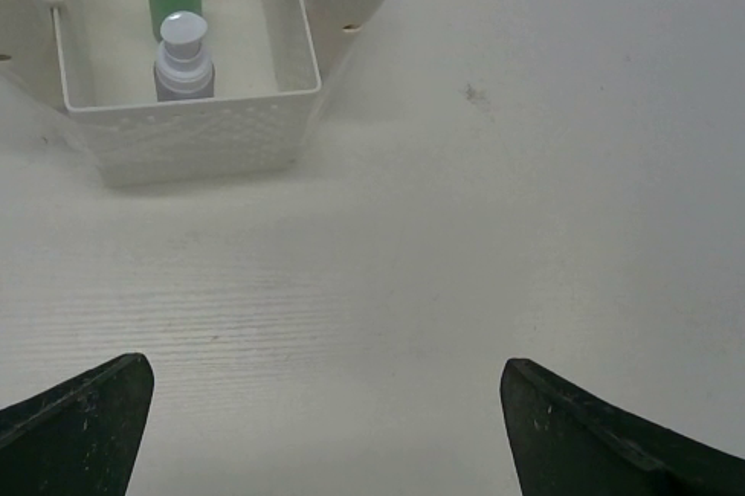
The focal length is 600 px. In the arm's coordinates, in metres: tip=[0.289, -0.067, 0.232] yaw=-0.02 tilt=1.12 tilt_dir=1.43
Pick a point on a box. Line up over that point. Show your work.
Box: at (194, 138)
Where the gripper would land: (253, 406)
Error right in the picture ≈ -0.042 m
Error up in the picture ≈ 0.133 m
Picture right, in the arm's axes = (cos(yaw), sin(yaw)) = (cos(-0.02), sin(-0.02)) = (1.000, -0.020)
Picture up, in the arm's axes = (-sin(yaw), cos(yaw)) = (0.020, 1.000)
Move = error right * picture right + error up * picture up = -0.042 * (1.000, -0.020) + 0.133 * (0.020, 1.000) = (-0.039, 0.134) m
Goal = tip + move = (0.289, -0.067) + (-0.039, 0.134) = (0.250, 0.067) m
Length of the move = sqrt((-0.039)^2 + 0.134^2) = 0.140 m
Lined up before moving (within 0.02 m)? 0.140 >= 0.02, so no
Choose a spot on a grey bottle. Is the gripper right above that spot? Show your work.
Grey bottle: at (183, 58)
Where the gripper would land: (253, 406)
Error right in the picture ≈ -0.048 m
Error up in the picture ≈ 0.156 m
Picture right, in the arm's axes = (cos(yaw), sin(yaw)) = (cos(-0.02), sin(-0.02)) = (1.000, -0.020)
Picture up, in the arm's axes = (-sin(yaw), cos(yaw)) = (0.020, 1.000)
Move = error right * picture right + error up * picture up = -0.048 * (1.000, -0.020) + 0.156 * (0.020, 1.000) = (-0.045, 0.157) m
Goal = tip + move = (0.289, -0.067) + (-0.045, 0.157) = (0.244, 0.090) m
Length of the move = sqrt((-0.045)^2 + 0.157^2) = 0.163 m
Lined up (within 0.02 m)? 0.163 >= 0.02, so no
